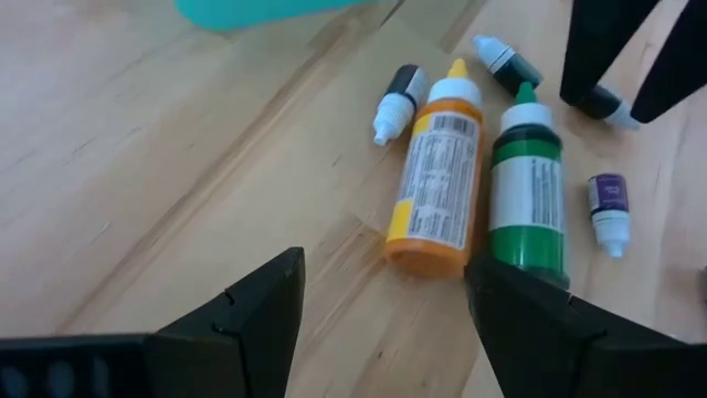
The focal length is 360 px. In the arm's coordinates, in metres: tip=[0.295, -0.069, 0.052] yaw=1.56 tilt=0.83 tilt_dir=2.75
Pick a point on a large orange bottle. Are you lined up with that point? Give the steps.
Large orange bottle: pixel (436, 181)
Spot straight below the gripper: (338, 290)
Offset right in the picture ≈ 0.031 m
Offset up in the picture ≈ 0.040 m
Picture right, in the arm's axes = (cos(yaw), sin(yaw)) = (cos(1.56), sin(1.56)) = (0.011, 1.000)
Picture up, in the arm's axes = (-sin(yaw), cos(yaw)) = (-1.000, 0.011)
Move = offset right * picture right + offset up * picture up = 0.031 * (0.011, 1.000) + 0.040 * (-1.000, 0.011) = (-0.040, 0.031) m
Goal = tip + move = (0.295, -0.069) + (-0.040, 0.031) = (0.255, -0.038) m
Length of the move = sqrt((-0.040)^2 + 0.031^2) = 0.051 m
Lined up (within 0.02 m)? 0.051 >= 0.02, so no
